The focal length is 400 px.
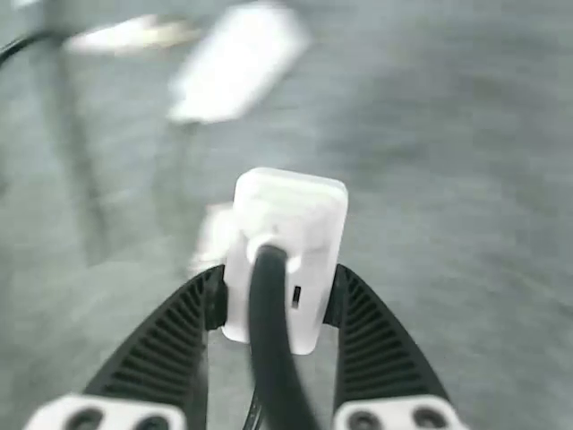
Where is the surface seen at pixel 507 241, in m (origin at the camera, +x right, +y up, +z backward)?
(0.108, -0.013, -0.207)

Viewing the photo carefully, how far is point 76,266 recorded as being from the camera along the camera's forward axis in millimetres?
223

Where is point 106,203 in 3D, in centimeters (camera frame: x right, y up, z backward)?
(-10.1, 0.6, -21.8)

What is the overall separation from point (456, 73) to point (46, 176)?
21.9 cm

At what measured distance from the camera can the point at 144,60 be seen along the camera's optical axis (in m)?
0.207

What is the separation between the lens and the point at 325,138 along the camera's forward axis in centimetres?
20.6

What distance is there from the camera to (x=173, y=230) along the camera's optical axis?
218 mm

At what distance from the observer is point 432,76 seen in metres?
0.200

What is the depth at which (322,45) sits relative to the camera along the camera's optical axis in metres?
0.201

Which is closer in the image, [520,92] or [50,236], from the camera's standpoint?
[520,92]

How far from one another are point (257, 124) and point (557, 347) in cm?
19.6

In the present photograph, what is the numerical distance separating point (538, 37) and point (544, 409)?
0.193 metres

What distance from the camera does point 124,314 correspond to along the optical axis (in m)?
0.225

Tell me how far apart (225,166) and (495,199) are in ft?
0.457

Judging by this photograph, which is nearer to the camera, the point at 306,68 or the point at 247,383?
the point at 306,68

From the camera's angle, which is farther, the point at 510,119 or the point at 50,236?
the point at 50,236

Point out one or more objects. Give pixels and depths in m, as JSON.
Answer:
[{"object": "white socket block", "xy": [300, 210], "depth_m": 0.111}]

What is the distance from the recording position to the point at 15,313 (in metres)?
0.229
